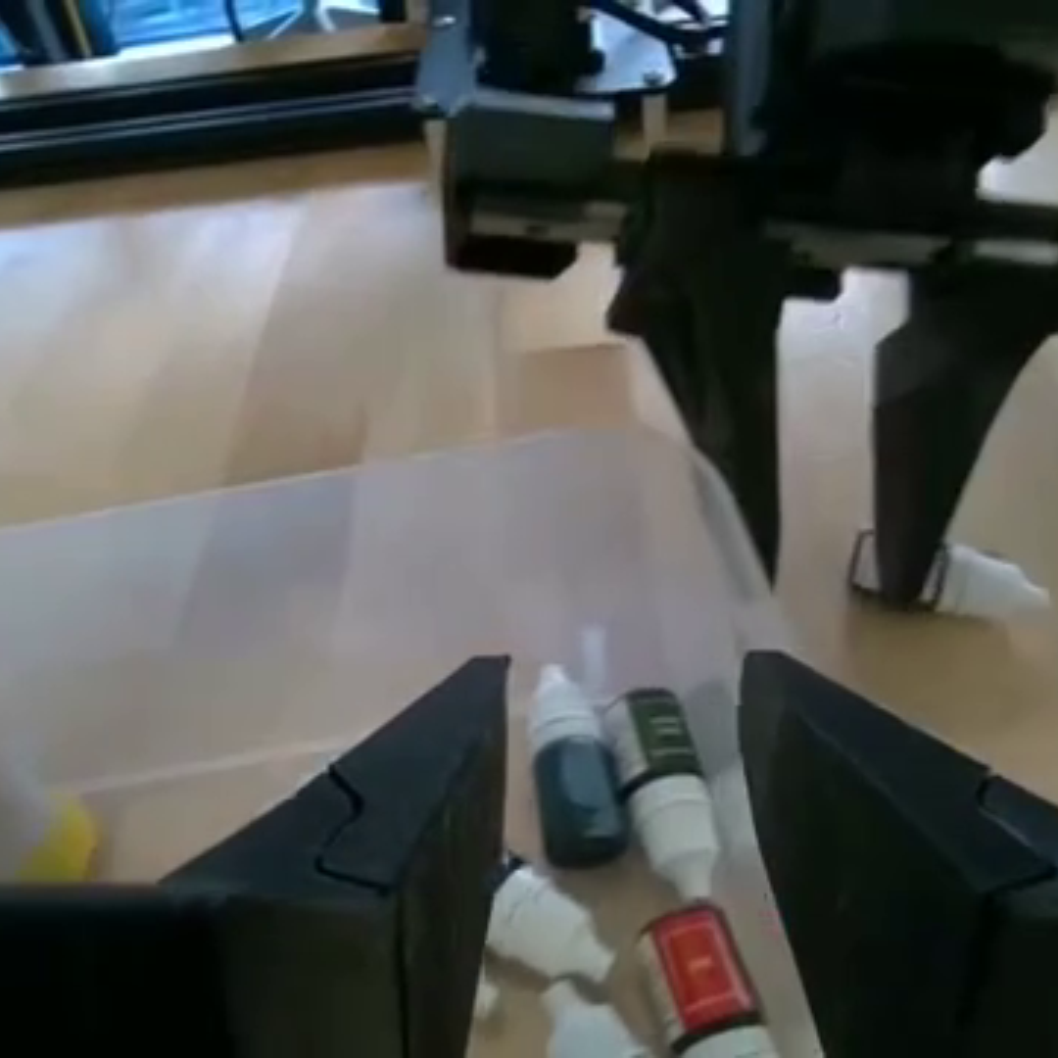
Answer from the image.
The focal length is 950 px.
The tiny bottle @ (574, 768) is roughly 1.8 cm across.
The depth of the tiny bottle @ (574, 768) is 21.0 cm.
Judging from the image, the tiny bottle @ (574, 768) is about 4.7 cm long.
